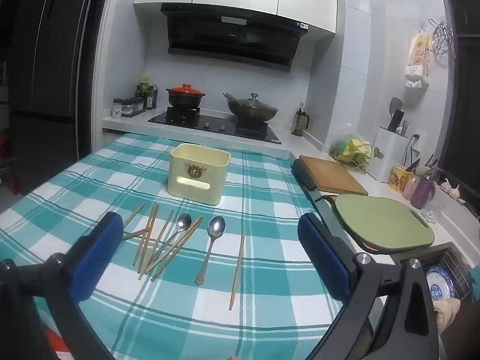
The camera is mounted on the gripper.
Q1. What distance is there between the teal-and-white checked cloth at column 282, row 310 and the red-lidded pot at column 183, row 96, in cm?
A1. 116.1

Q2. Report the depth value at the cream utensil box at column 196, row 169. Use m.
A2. 0.559

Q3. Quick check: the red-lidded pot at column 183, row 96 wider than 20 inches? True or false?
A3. False

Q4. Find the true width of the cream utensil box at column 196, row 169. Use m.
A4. 0.158

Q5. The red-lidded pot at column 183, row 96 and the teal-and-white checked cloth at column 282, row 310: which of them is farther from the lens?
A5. red-lidded pot

